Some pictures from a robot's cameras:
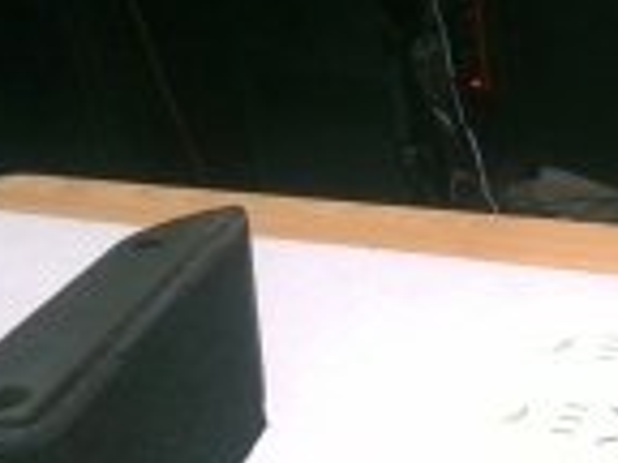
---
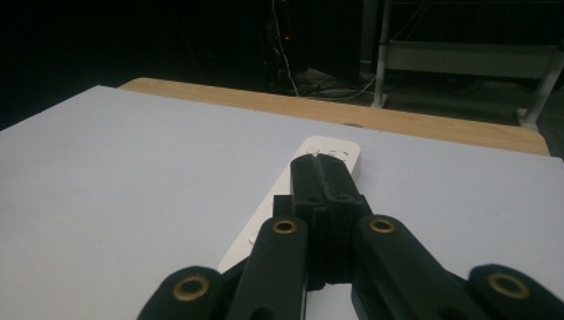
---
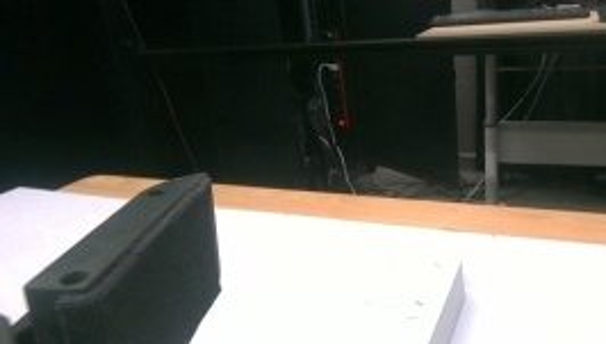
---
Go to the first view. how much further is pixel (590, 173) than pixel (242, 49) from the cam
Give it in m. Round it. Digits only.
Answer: 0.5
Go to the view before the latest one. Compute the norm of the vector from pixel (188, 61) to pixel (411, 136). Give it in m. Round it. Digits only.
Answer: 1.5
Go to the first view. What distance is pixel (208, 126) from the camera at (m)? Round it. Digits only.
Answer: 1.8
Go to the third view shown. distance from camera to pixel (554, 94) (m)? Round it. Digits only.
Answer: 1.9
